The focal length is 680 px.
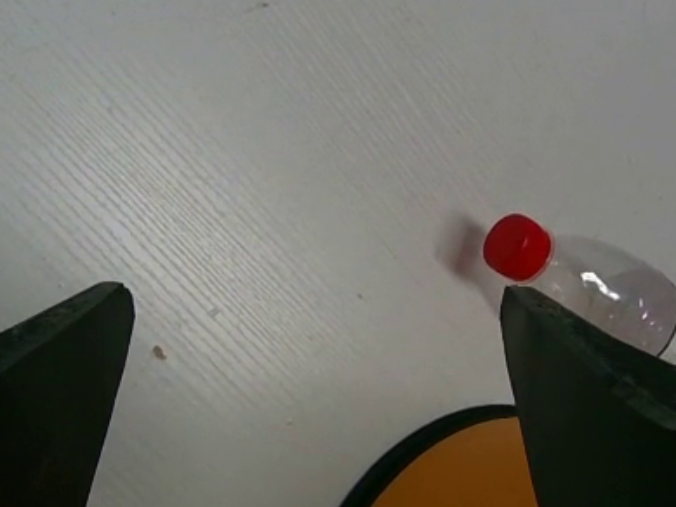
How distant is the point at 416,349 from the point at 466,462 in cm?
6.0

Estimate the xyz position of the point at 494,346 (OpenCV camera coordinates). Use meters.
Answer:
(0.087, 0.051, 0.381)

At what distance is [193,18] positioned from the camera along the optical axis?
1.006 ft

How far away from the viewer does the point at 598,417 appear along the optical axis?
97 millimetres

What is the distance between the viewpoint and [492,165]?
1.260ft

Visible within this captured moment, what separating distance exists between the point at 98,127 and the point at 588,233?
28.9cm

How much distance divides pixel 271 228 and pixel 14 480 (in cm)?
22.6

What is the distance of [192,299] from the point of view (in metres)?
0.30

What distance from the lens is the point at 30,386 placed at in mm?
105

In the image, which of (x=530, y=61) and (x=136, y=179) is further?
(x=530, y=61)

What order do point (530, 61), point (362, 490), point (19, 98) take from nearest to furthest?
point (19, 98)
point (362, 490)
point (530, 61)

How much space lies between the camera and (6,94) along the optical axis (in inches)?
10.65

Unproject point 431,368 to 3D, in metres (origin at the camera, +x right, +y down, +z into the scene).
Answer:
(0.049, 0.060, 0.361)

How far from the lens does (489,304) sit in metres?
0.38

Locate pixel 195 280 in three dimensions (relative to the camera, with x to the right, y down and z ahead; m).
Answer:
(-0.063, 0.012, 0.305)

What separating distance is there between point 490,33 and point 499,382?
0.20m

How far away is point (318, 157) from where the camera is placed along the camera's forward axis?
334 mm

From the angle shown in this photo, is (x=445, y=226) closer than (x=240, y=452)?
No

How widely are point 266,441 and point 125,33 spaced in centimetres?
19.4

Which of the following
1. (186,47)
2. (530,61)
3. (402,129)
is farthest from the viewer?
(530,61)

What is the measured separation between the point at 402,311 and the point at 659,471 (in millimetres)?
275

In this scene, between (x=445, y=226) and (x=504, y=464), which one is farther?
(x=445, y=226)

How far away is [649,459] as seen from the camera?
0.08 metres
